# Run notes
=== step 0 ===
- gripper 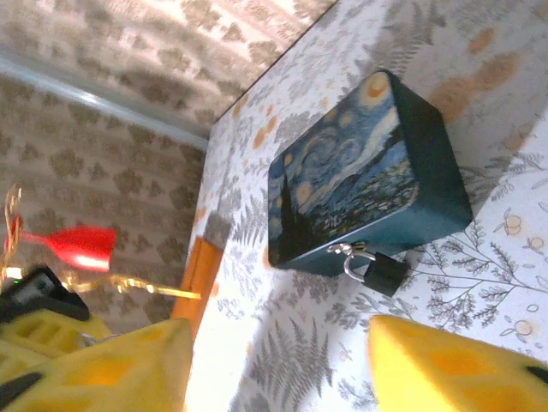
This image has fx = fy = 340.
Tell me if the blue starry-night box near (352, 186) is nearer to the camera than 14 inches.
yes
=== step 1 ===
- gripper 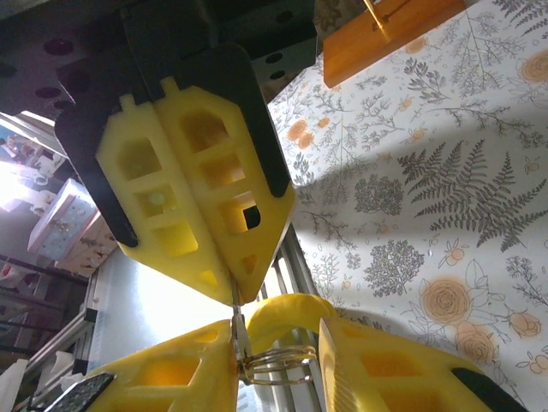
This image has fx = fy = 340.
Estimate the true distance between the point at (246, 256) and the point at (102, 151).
Close to 1.8 inches.
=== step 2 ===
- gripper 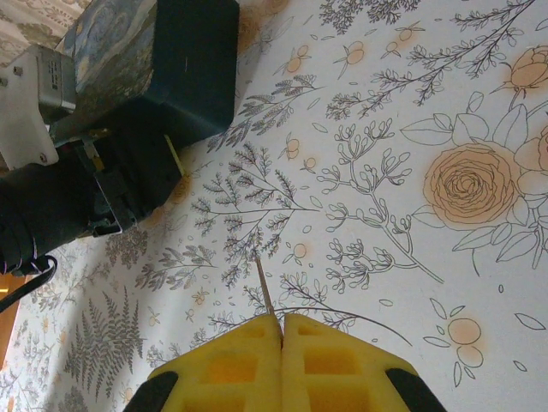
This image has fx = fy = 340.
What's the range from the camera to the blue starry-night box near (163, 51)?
Around 8.3 inches.
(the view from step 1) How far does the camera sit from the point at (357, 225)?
About 15.3 inches.
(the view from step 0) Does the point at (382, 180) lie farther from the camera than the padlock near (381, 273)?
no
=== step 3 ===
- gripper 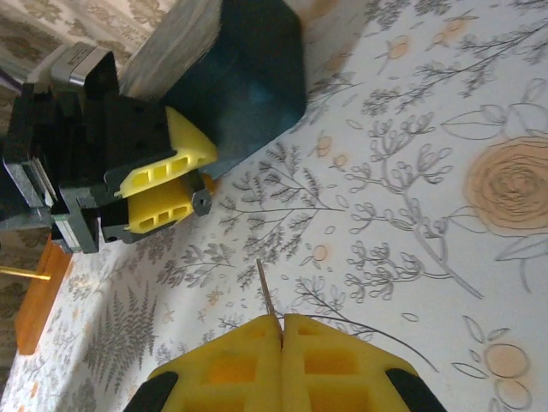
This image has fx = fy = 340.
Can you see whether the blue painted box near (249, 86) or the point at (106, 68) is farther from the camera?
The more distant is the point at (106, 68).
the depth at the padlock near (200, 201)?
Roughly 8.2 inches from the viewpoint.
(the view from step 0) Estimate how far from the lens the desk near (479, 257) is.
The depth is 9.5 inches.
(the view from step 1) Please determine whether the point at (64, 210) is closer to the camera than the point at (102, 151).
no
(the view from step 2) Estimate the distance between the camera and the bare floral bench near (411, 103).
Somewhere near 7.0 inches.
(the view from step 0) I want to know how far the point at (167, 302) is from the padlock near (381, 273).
That's roughly 25.7 inches.
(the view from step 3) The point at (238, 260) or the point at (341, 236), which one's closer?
Closer: the point at (341, 236)
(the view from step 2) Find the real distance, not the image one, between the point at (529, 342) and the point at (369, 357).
Roughly 4.1 inches in a straight line.
